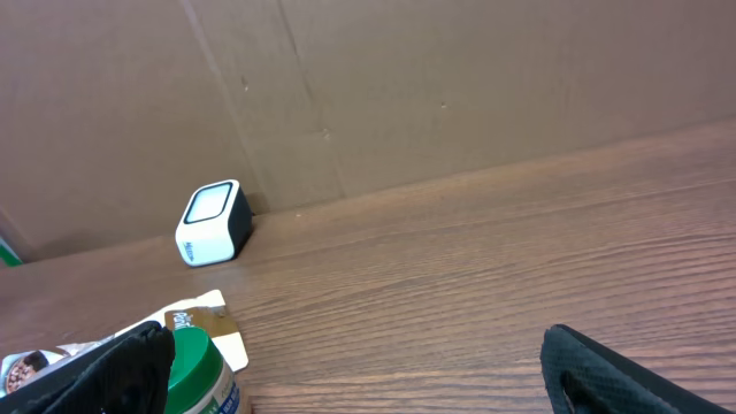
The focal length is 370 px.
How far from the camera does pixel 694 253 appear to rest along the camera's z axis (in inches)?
12.91

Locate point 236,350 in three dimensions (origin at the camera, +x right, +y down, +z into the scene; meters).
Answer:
(-0.128, 0.144, 0.369)

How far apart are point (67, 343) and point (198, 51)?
0.455 meters

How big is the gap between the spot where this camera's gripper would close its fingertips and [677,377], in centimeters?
26.3

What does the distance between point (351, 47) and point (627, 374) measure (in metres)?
0.554

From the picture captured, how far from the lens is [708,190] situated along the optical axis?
0.399m

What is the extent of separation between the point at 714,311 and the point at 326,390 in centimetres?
30.4

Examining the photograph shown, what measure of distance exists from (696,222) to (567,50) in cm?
27.9

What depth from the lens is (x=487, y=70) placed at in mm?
537

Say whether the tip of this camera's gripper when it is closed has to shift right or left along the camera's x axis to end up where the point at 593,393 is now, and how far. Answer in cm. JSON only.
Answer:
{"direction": "right", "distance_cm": 4.7}

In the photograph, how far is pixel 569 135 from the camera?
56.4cm

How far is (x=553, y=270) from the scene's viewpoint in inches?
14.07

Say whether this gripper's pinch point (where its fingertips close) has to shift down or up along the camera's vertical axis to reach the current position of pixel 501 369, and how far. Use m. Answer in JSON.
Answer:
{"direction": "down", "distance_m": 0.090}

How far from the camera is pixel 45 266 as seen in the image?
0.781m

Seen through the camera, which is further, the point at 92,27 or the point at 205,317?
the point at 92,27

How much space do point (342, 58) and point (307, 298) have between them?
13.92 inches

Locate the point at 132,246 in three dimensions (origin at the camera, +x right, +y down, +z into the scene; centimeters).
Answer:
(-46.4, 8.3, 74.0)

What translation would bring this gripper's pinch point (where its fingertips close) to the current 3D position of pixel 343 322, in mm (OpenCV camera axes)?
(-21, 84, 281)

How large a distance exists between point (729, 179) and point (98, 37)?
886 mm

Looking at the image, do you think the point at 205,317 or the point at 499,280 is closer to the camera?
the point at 499,280

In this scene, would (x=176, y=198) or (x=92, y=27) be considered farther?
(x=176, y=198)

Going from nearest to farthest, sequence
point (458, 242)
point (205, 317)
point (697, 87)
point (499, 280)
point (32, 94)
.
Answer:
point (499, 280), point (205, 317), point (458, 242), point (697, 87), point (32, 94)

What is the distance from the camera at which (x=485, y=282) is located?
369 mm

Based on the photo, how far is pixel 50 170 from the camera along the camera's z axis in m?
0.746

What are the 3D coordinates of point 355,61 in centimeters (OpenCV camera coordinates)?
(-1.3, -21.5, 55.7)

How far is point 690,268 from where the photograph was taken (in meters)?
0.314

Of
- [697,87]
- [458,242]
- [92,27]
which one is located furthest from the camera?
[92,27]
